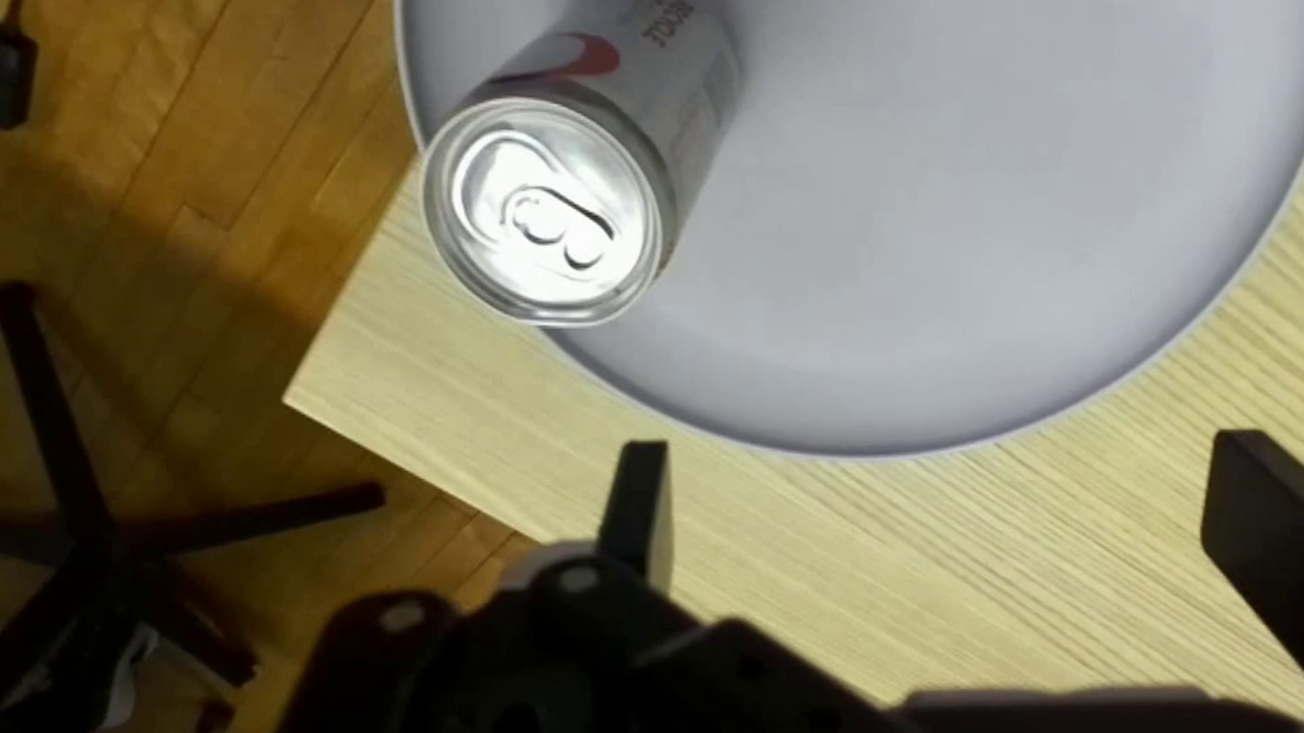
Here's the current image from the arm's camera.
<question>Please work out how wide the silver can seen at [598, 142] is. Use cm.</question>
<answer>5.3cm</answer>
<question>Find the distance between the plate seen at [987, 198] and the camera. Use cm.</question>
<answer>31.2cm</answer>
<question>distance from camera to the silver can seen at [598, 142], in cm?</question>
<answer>20.8cm</answer>
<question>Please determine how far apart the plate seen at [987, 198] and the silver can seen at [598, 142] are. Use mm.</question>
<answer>148mm</answer>
